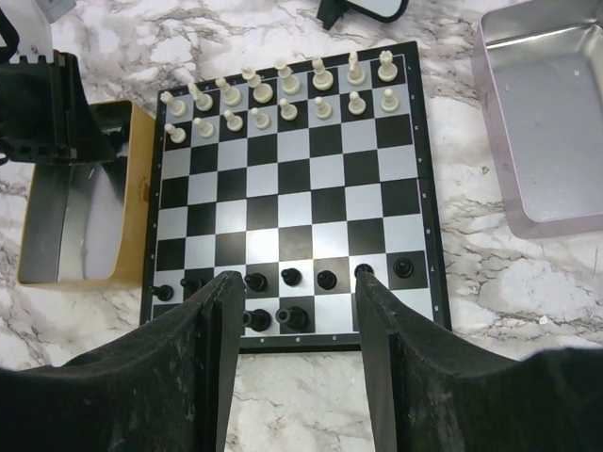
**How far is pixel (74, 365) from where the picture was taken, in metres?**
It's 0.069 metres away.

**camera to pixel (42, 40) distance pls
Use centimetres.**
It's roughly 34.3 centimetres from the lens.

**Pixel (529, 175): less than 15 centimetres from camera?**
no

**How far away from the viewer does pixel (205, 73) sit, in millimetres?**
Maybe 468 millimetres.

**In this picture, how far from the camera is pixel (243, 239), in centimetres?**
I'd say 38.2 centimetres.

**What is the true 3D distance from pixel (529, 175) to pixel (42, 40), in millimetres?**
I get 424 millimetres.

